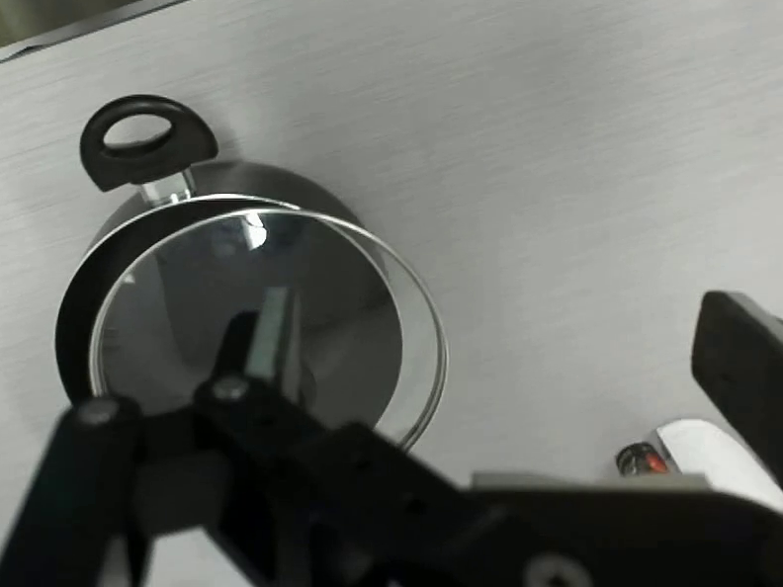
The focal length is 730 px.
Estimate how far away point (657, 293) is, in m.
0.650
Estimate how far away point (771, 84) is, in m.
0.576
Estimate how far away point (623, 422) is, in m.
0.707
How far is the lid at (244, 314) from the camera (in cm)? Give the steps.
Real span ≈ 23.1 cm
Edge pixels: (106, 297), (444, 339)
Apparent span = sqrt((444 - 106)^2 + (339 - 297)^2) = 341 px
Depth = focal length * real span / apparent span = 730 * 23.1 / 341 = 49.5 cm
